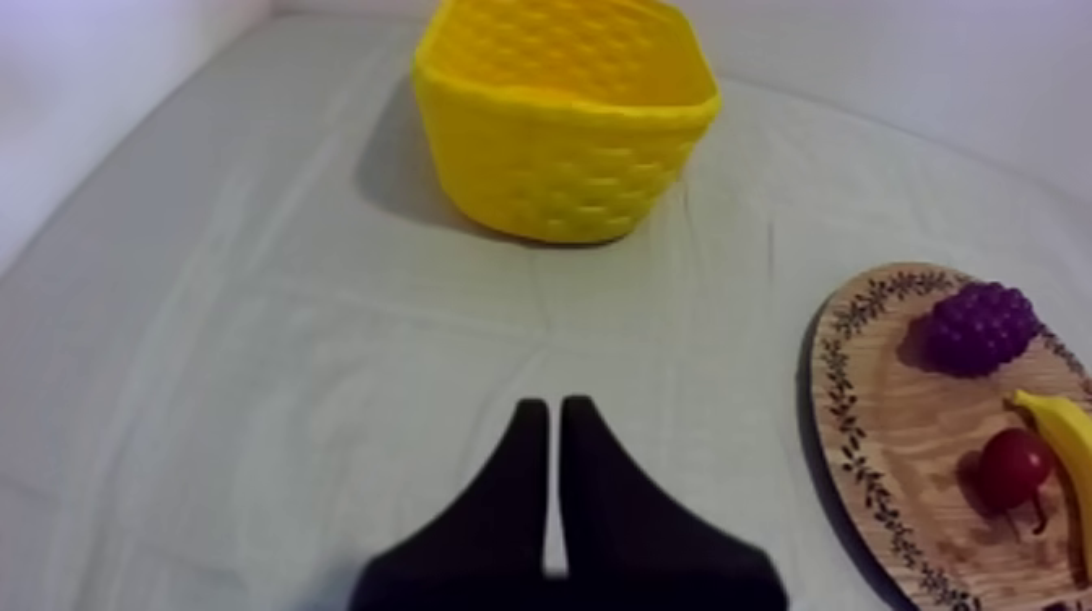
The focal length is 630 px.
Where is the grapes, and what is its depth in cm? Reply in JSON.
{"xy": [979, 330], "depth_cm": 35.5}
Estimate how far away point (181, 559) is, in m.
0.247
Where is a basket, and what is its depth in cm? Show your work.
Pixel: (561, 164)
Edge pixels: (423, 121), (712, 121)
Span in pixels = 712 − 423 = 289 px
Real span ≈ 17.5 cm
Distance from the camera = focal length × real span ÷ span in pixels = 630 × 17.5 ÷ 289 = 38.1 cm
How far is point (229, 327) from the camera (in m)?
0.347
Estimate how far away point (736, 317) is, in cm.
40.6
